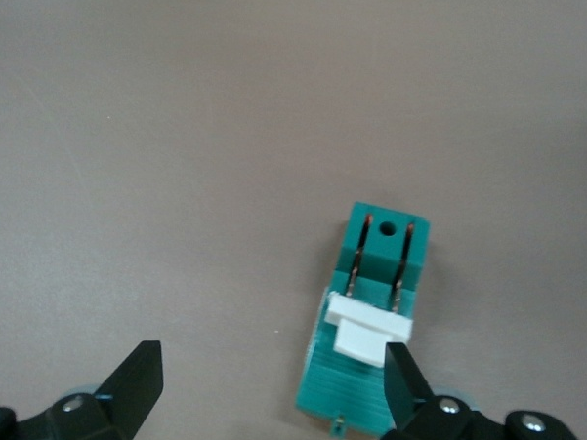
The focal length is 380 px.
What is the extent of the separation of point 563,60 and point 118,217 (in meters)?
0.39

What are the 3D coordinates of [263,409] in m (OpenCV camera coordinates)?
(-0.015, 0.096, 0.191)

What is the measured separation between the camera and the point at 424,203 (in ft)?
0.84

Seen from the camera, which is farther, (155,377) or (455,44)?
(455,44)

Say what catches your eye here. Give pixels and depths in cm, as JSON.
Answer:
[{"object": "white lever", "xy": [367, 330], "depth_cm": 16.8}]

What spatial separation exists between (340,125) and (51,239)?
0.726 feet

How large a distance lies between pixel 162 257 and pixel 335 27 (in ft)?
0.91

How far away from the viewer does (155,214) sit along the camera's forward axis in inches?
10.19

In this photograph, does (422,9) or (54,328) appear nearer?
(54,328)

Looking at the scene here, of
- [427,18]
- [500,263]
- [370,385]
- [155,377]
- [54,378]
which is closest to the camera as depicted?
[155,377]

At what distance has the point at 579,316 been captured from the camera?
210 millimetres

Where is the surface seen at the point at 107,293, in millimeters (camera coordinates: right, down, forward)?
(-112, 44, 229)

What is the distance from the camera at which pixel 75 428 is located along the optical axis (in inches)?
3.82

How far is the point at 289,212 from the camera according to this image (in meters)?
0.26

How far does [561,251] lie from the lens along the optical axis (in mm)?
232

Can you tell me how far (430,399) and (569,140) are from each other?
26.4cm

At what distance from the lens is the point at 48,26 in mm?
389

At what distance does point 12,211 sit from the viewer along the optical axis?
0.26m
